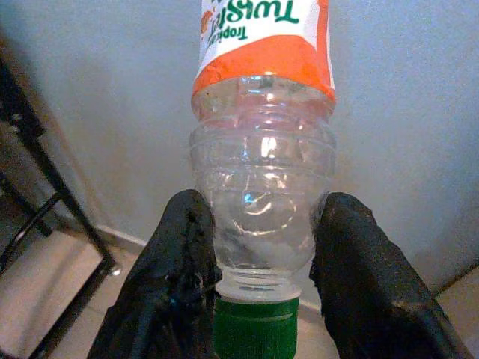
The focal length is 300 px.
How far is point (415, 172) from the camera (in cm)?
41.9
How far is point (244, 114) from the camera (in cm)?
9.2
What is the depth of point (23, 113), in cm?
52.0
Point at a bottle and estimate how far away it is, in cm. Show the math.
Position in the image: (263, 143)
Edges: (195, 179), (330, 179)
Apparent size = 330 - 195 = 135 px
Real size ~ 4.4 cm
Distance from the camera = focal length * real size / apparent size = 300 * 4.4 / 135 = 9.8 cm
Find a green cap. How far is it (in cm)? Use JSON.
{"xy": [250, 330], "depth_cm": 8.7}
